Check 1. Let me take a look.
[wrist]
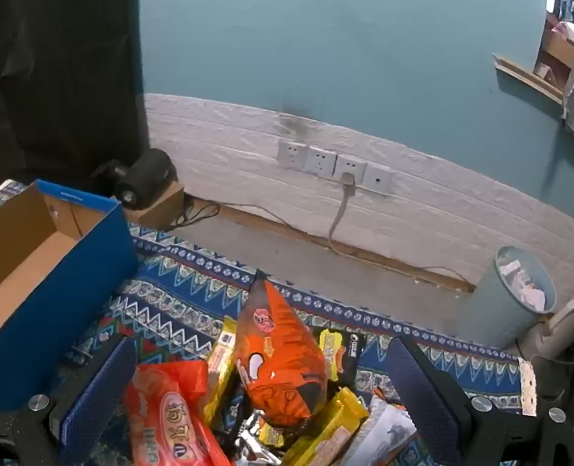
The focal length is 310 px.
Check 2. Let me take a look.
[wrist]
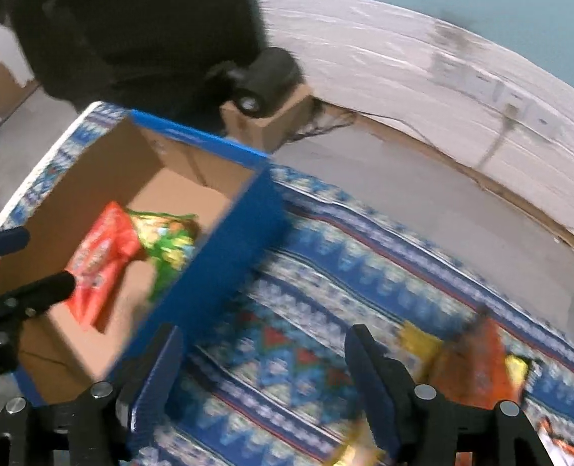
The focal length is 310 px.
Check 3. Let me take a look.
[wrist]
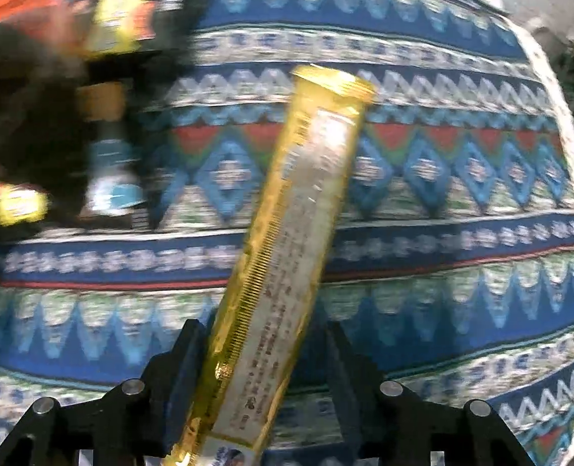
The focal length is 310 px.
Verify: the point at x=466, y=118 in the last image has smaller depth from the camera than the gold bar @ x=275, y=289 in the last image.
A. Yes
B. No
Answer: B
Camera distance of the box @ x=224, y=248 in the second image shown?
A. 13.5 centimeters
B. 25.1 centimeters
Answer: B
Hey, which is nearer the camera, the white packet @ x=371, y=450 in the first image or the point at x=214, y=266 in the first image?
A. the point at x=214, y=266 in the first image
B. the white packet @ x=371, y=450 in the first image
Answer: B
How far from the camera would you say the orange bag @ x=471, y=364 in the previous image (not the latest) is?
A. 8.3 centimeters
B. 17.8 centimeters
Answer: B
